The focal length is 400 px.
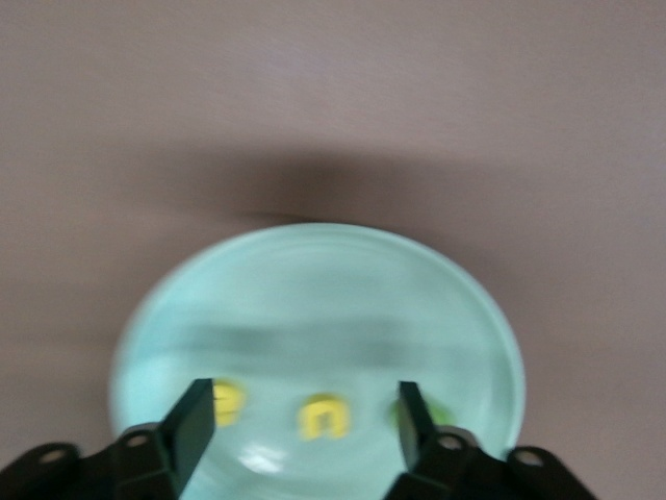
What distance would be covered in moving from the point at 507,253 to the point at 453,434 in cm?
12.0

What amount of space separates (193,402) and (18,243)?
5.82 inches

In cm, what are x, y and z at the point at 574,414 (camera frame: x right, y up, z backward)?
(13.9, -9.4, -23.1)

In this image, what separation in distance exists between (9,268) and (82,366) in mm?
65

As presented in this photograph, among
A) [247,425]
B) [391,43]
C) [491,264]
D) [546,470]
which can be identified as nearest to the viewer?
[546,470]

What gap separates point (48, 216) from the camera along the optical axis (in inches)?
7.95

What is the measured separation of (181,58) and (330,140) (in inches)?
3.01

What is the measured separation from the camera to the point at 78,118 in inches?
7.43

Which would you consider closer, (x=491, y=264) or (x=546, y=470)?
(x=546, y=470)

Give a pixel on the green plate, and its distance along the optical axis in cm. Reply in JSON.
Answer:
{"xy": [312, 292], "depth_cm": 20.7}

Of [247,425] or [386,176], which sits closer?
[386,176]

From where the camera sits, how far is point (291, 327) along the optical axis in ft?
0.699

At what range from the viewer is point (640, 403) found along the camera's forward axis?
22.9 centimetres

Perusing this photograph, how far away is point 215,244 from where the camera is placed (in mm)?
206

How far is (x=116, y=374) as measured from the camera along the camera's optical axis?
0.227 meters

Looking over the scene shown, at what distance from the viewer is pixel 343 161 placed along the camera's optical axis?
0.194 meters

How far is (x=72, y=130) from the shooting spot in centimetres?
19.1

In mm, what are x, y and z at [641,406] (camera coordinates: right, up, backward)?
(176, -89, -230)
